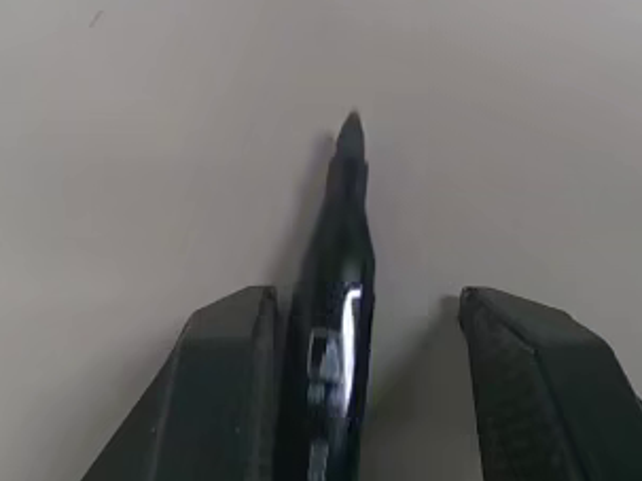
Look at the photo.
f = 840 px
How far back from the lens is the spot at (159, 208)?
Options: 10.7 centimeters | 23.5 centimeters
10.7 centimeters
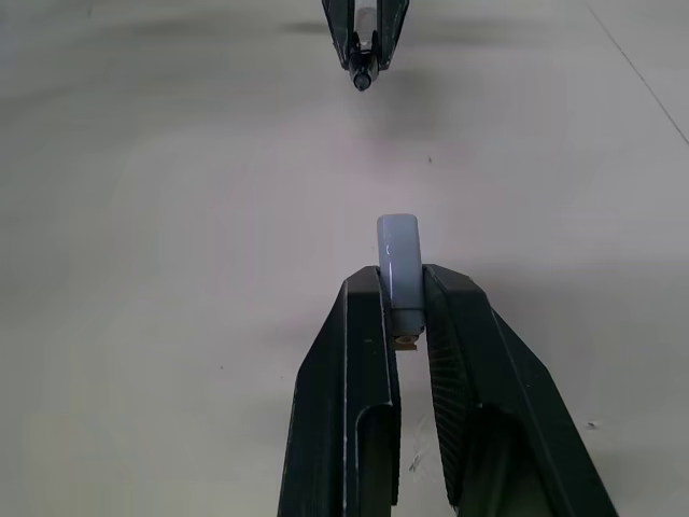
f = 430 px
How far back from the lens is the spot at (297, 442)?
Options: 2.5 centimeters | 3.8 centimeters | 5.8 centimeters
5.8 centimeters
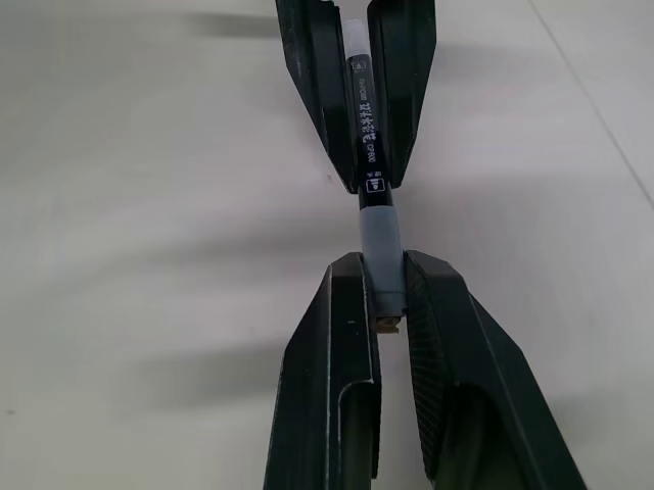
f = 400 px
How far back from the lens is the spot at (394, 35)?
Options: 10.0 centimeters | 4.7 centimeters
10.0 centimeters
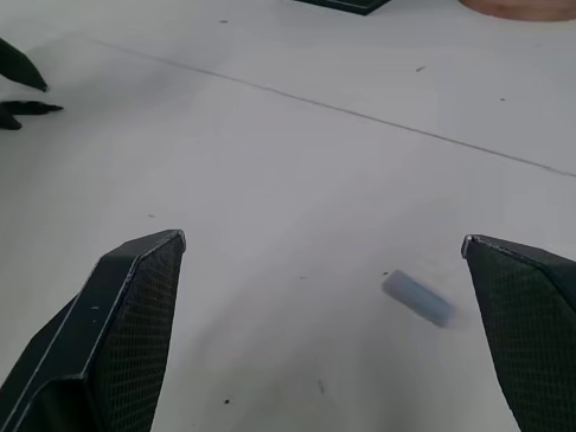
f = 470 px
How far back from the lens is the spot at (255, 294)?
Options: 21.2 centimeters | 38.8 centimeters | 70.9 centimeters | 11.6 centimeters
21.2 centimeters
